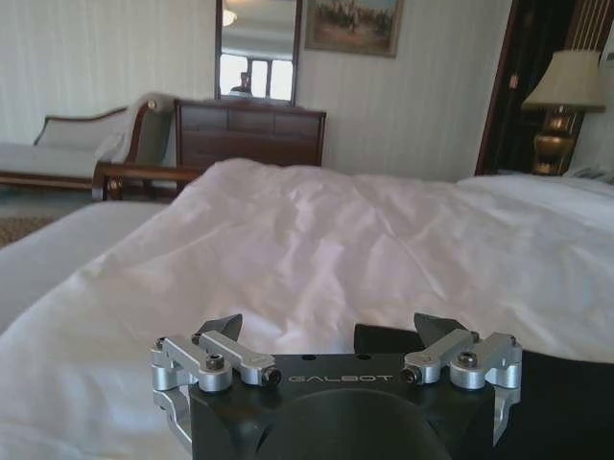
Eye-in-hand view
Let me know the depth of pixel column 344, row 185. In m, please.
About 1.194 m.
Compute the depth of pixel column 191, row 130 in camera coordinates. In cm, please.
Depth: 291.5 cm.
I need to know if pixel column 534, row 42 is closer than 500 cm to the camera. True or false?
True.
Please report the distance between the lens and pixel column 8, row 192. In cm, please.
About 310.6 cm from the camera.
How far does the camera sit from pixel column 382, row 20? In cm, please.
Around 321.4 cm.
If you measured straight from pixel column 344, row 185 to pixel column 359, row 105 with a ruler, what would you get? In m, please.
I'd say 2.483 m.
